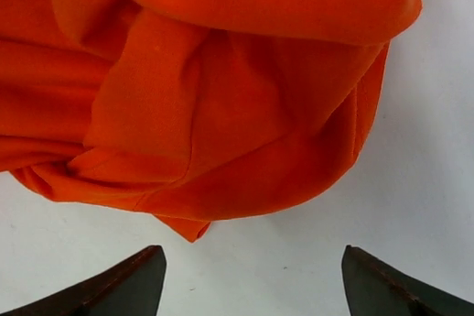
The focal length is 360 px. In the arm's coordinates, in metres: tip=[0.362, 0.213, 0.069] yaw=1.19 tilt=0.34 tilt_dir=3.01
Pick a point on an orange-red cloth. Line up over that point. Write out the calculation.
Orange-red cloth: pixel (190, 104)
Where the gripper would land: (262, 184)
Error right in the picture ≈ -0.031 m
Error up in the picture ≈ 0.050 m
Picture right, in the arm's axes = (cos(yaw), sin(yaw)) = (cos(1.19), sin(1.19)) = (0.372, 0.928)
Picture up, in the arm's axes = (-sin(yaw), cos(yaw)) = (-0.928, 0.372)
Move = error right × picture right + error up × picture up = -0.031 × (0.372, 0.928) + 0.050 × (-0.928, 0.372) = (-0.058, -0.010) m
Goal = tip + move = (0.362, 0.213) + (-0.058, -0.010) = (0.304, 0.203) m
Distance to move = √((-0.058)² + (-0.010)²) = 0.059 m
Lined up already (within 0.02 m)? 0.059 ≥ 0.02, so no
